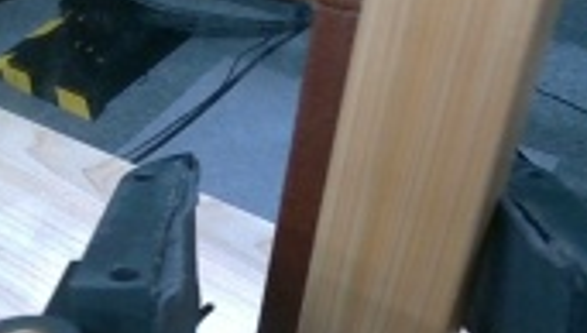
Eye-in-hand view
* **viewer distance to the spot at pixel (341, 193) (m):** 0.078
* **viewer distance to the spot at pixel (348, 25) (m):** 0.072
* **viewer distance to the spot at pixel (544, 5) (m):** 0.065
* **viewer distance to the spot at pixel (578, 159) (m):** 1.331
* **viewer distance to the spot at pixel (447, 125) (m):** 0.071
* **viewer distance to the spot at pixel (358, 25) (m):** 0.072
